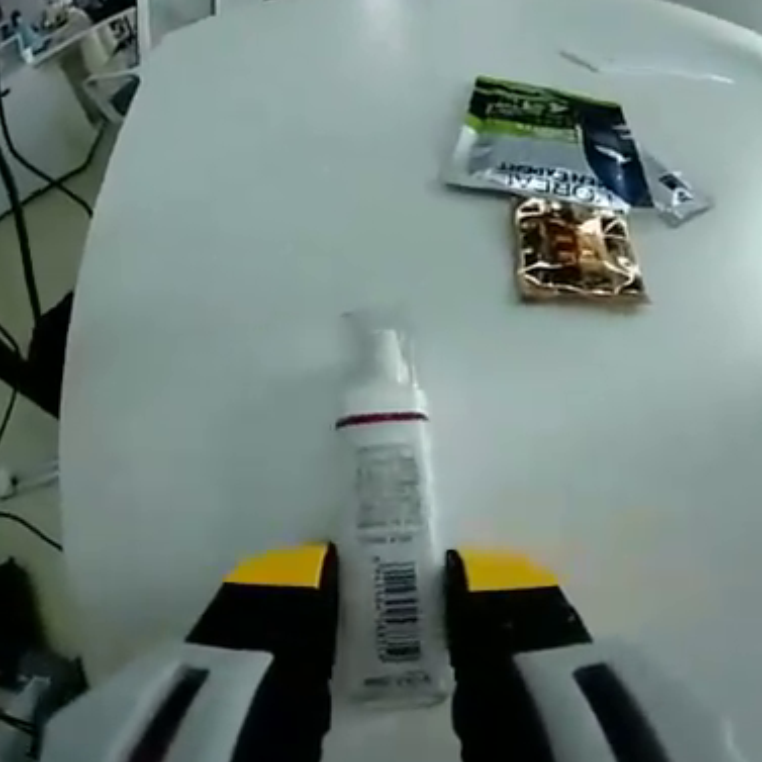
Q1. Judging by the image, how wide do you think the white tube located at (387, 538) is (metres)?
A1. 0.025 m

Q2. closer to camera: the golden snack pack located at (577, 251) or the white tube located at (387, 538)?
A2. the white tube

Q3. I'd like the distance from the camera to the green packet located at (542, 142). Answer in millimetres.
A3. 222 mm

